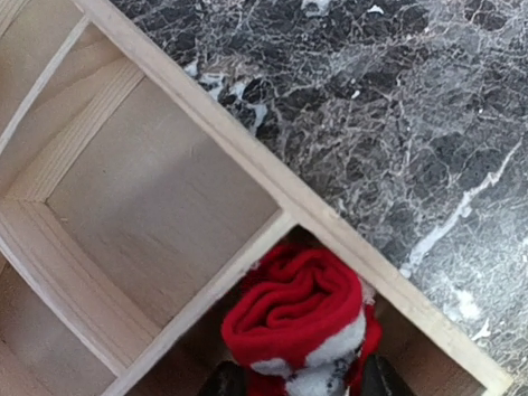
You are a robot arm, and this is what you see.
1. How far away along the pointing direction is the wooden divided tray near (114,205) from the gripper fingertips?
About 5.5 centimeters.
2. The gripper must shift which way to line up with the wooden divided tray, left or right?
Left.
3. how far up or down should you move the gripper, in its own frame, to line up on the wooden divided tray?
Up by 1.9 centimeters.
